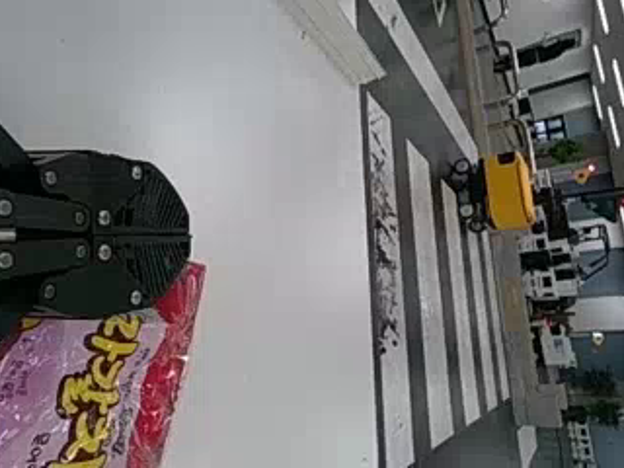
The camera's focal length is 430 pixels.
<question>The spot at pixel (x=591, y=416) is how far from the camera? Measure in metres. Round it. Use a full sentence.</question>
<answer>The camera sees the spot at pixel (x=591, y=416) at a depth of 12.3 m.</answer>
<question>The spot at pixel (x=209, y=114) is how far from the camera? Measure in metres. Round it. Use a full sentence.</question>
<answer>The camera sees the spot at pixel (x=209, y=114) at a depth of 0.3 m.</answer>
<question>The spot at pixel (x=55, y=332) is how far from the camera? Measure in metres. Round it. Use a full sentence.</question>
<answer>The camera sees the spot at pixel (x=55, y=332) at a depth of 0.2 m.</answer>
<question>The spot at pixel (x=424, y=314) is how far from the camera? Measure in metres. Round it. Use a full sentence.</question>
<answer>The camera sees the spot at pixel (x=424, y=314) at a depth of 3.0 m.</answer>
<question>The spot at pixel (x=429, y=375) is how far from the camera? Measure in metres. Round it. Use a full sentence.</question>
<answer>The camera sees the spot at pixel (x=429, y=375) at a depth of 2.9 m.</answer>
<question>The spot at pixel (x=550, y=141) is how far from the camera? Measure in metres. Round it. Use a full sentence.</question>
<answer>The camera sees the spot at pixel (x=550, y=141) at a depth of 14.0 m.</answer>
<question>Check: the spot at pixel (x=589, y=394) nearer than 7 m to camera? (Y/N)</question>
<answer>N</answer>
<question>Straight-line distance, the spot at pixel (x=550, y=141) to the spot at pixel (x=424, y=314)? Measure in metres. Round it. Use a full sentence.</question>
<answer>As the crow flies, the spot at pixel (x=550, y=141) to the spot at pixel (x=424, y=314) is 13.7 m.</answer>
